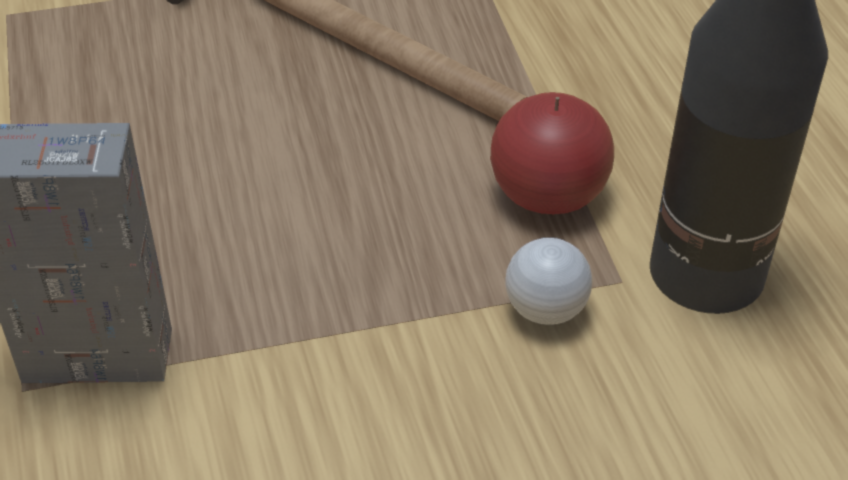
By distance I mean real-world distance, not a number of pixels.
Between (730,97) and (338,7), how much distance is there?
1.299 ft

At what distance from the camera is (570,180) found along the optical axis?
868 millimetres

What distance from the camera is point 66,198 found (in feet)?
2.305

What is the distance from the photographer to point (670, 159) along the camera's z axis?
0.810m

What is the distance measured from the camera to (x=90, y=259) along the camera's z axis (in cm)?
73.7

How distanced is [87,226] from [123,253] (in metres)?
0.027

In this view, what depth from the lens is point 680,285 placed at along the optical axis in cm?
85.0

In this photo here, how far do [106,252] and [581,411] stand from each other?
0.293m

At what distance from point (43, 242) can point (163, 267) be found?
0.527 feet

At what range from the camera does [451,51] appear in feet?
3.413

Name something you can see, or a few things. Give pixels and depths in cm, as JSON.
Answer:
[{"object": "ball", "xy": [548, 281], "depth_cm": 81.1}]

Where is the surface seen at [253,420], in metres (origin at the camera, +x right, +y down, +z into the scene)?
(-0.101, 0.107, 0.798)

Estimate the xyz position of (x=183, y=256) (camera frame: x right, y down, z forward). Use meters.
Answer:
(-0.160, 0.011, 0.889)

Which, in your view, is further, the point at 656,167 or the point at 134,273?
the point at 656,167

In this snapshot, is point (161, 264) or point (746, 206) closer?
point (746, 206)

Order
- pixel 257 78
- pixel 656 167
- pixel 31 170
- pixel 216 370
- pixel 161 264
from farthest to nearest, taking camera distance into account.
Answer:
pixel 257 78, pixel 656 167, pixel 161 264, pixel 216 370, pixel 31 170

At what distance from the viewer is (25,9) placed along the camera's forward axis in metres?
1.077

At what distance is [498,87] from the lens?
97.1cm
